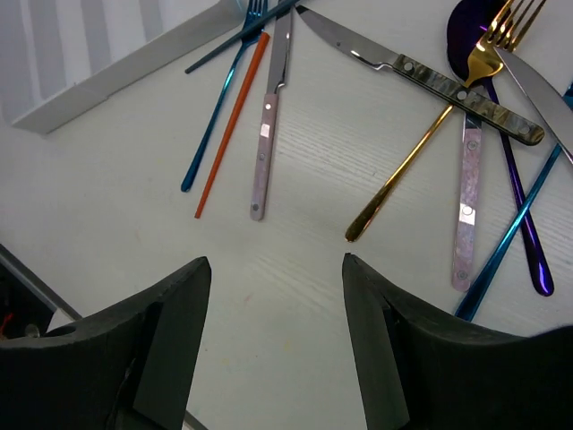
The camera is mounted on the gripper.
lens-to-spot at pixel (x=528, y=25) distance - 23.3 cm
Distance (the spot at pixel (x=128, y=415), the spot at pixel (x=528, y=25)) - 30.2 cm
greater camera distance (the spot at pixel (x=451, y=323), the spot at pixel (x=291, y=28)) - the spot at pixel (x=291, y=28)
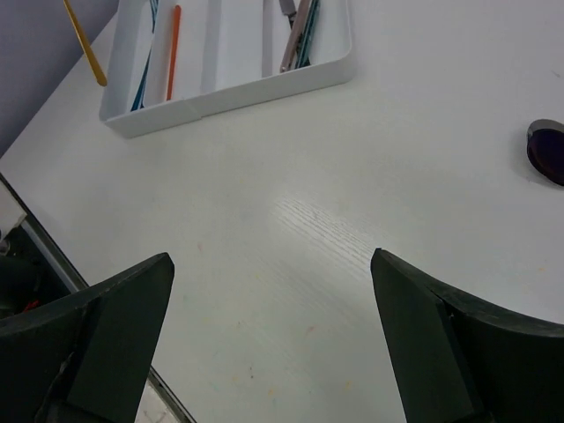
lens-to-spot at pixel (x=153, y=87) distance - 47.1 cm
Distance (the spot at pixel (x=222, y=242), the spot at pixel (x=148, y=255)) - 9.8 cm
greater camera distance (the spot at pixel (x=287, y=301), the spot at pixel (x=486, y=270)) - the spot at pixel (x=287, y=301)
